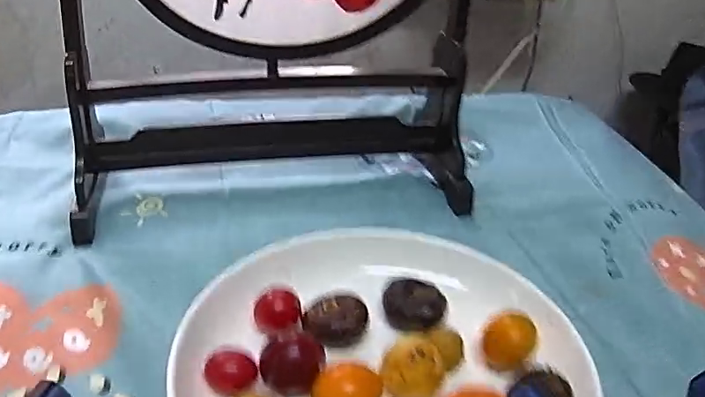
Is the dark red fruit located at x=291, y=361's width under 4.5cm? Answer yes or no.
yes
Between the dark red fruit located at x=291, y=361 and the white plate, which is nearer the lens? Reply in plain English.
Looking at the white plate and the dark red fruit located at x=291, y=361, the camera sits closer to the dark red fruit.
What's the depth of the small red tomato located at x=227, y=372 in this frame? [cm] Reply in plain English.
The estimated depth of the small red tomato located at x=227, y=372 from the camera is 29.9cm.
